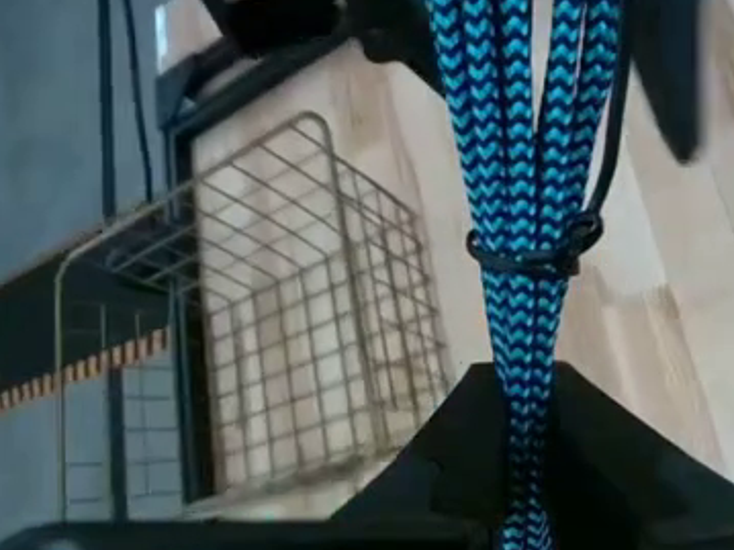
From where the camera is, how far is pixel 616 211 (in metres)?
0.401

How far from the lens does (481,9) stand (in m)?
0.078

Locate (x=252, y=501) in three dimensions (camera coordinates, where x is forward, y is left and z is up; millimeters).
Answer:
(547, 89, -182)

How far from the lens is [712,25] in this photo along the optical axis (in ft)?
1.258

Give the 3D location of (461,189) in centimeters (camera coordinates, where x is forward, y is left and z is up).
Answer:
(47.9, -7.0, 6.3)

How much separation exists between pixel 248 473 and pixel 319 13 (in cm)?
43.3

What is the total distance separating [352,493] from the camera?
0.486 m

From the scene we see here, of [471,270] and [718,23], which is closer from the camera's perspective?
[718,23]

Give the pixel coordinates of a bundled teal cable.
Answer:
(520, 150)

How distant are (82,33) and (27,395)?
53.70 inches

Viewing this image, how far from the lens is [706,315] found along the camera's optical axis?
0.355m

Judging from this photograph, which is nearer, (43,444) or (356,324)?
(356,324)

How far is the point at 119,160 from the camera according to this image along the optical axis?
237.6cm

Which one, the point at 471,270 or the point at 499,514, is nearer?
the point at 499,514

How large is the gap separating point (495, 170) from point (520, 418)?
0.109 feet

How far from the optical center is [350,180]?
0.548 meters

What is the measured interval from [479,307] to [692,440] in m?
0.162

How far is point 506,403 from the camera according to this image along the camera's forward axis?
0.089 meters
